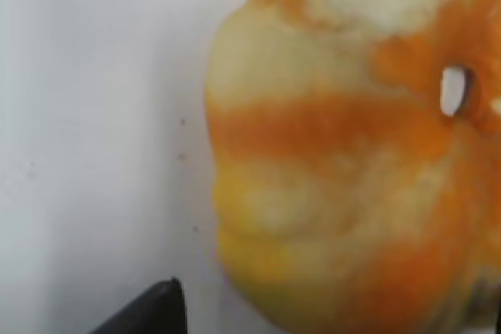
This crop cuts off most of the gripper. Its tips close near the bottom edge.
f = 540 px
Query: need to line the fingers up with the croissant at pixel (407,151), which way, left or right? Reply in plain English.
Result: The side of the gripper that the croissant at pixel (407,151) is on is the right.
